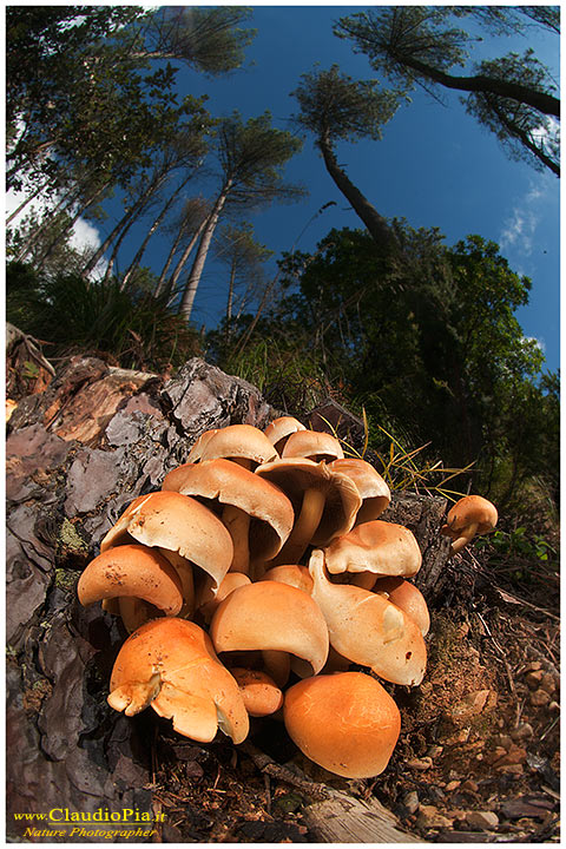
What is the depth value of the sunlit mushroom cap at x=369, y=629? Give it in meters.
0.235 metres.
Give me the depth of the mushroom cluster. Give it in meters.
0.220 metres.
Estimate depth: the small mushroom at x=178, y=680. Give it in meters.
0.197 metres.
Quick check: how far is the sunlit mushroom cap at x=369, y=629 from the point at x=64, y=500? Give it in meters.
0.167 metres.
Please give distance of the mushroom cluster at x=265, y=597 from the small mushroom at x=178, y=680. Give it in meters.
0.043 metres.
